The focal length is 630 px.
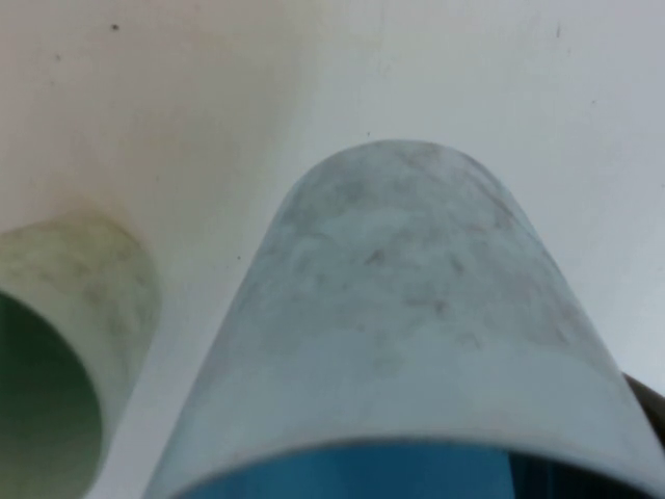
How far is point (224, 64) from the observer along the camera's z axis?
0.206m

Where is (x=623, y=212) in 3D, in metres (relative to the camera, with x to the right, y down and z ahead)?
(0.101, -0.016, 0.217)

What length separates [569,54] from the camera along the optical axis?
203mm

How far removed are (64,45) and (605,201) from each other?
0.616 ft

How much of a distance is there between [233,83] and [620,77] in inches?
4.96

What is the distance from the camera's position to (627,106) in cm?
20.7

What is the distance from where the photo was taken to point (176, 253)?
0.752 feet

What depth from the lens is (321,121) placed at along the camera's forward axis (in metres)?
0.211

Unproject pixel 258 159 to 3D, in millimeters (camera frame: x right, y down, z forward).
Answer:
(-24, -34, 215)

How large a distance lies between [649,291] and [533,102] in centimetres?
8.1

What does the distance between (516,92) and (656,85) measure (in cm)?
4.5

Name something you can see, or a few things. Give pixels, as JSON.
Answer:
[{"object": "cup", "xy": [416, 344]}]

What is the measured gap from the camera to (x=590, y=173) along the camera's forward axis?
21.4 cm

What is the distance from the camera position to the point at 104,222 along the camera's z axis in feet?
0.744

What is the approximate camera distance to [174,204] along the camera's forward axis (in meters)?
0.223
